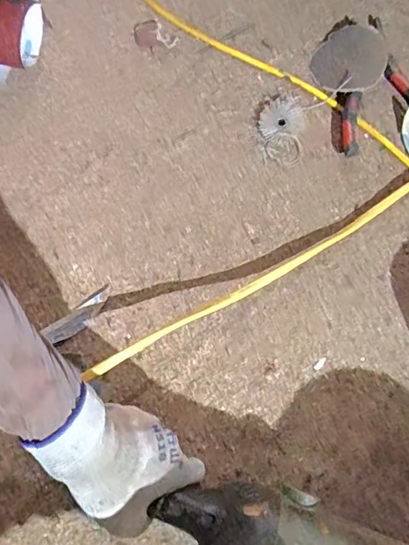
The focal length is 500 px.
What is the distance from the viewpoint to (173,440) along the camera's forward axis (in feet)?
1.348

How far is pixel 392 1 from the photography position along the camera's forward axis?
58.5cm

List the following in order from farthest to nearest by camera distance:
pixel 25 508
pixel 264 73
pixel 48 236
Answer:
1. pixel 264 73
2. pixel 48 236
3. pixel 25 508

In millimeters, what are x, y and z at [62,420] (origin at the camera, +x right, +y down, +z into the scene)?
(-93, 97, 331)

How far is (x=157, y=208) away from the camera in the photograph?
51.5 cm

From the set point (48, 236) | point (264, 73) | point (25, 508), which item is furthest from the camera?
point (264, 73)

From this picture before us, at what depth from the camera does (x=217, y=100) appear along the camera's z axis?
54.5cm

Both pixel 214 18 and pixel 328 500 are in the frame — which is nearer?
pixel 328 500

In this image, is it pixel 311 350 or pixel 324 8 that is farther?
pixel 324 8

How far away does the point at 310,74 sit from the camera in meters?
0.556

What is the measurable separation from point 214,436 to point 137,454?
0.104 meters

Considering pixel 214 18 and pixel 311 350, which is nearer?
pixel 311 350

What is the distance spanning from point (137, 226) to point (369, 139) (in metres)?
0.266

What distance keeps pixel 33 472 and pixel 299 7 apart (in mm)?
576

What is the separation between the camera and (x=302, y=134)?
0.532 meters

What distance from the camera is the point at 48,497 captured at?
454 millimetres

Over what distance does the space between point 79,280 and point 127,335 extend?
74 millimetres

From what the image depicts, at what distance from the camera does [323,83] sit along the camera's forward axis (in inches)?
21.60

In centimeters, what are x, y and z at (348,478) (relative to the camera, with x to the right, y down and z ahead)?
(13.2, 18.9, 46.0)

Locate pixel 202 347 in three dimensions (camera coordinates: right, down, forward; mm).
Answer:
(-2, 72, 481)

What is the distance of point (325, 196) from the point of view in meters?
0.522

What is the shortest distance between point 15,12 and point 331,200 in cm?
36.9
